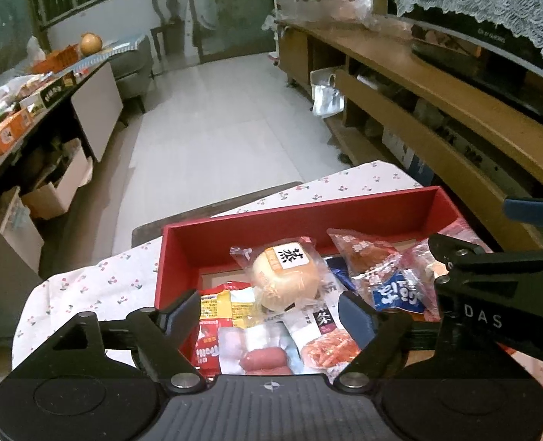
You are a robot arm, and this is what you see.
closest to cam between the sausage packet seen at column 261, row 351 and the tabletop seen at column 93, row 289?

The sausage packet

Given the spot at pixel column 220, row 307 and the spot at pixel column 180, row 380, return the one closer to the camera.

The spot at pixel column 180, row 380

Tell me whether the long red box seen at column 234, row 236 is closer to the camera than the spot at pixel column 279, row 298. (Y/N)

N

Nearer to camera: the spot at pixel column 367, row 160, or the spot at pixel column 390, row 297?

The spot at pixel column 390, row 297

